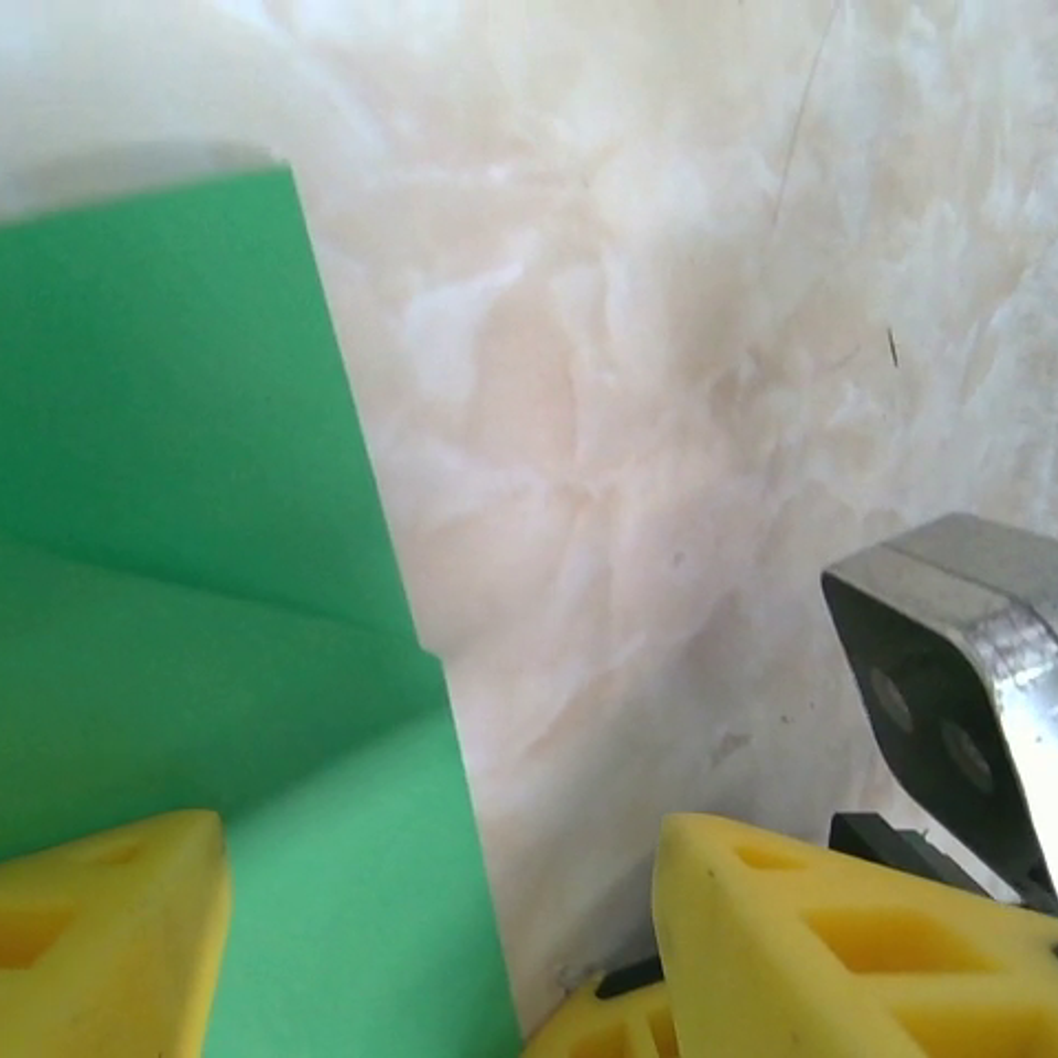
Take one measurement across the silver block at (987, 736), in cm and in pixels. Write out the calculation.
Real size ≈ 4.4 cm
Endpoints: (987, 521), (987, 867)
Apparent size = 867 - 521 = 346 px
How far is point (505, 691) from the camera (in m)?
0.124
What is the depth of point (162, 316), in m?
0.082
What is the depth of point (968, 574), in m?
0.102
